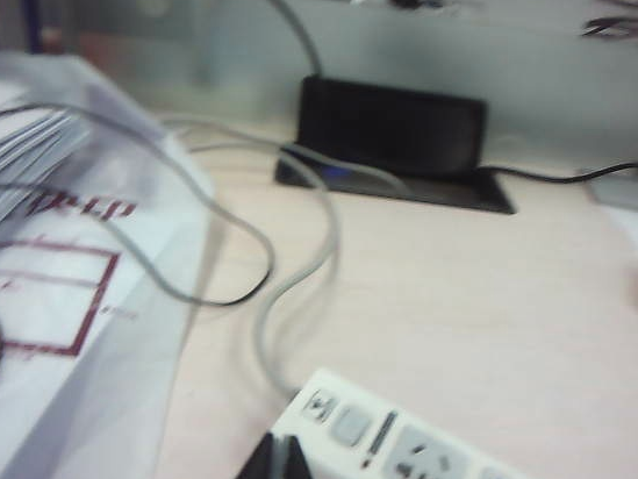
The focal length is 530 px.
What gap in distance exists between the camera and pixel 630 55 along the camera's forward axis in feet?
1.987

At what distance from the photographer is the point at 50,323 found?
308mm

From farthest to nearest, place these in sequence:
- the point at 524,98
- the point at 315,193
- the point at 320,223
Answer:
the point at 524,98 → the point at 315,193 → the point at 320,223

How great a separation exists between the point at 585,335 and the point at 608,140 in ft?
1.214

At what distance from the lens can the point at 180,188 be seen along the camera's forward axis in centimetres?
44.4

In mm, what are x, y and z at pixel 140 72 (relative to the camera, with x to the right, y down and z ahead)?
(-215, -201, 640)

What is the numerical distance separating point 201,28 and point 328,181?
236mm

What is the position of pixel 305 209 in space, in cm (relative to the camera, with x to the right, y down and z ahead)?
(-1.3, -2.9, 50.8)

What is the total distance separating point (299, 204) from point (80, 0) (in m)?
0.347

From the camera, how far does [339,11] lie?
1.945 feet

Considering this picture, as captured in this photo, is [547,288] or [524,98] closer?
[547,288]

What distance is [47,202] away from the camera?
0.399m

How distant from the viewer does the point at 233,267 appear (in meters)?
0.418

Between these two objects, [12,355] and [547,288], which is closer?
[12,355]

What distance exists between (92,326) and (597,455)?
30.7 centimetres

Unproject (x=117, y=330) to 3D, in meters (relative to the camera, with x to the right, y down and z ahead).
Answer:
(-0.120, 0.055, 0.320)

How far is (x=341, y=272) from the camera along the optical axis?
0.431m

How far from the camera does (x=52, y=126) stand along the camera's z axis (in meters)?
0.411

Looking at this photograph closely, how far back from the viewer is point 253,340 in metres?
0.354

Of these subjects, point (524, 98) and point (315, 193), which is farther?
point (524, 98)

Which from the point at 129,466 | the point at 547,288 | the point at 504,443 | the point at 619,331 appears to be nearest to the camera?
the point at 129,466

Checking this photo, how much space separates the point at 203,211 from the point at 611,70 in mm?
509

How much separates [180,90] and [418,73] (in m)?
0.291
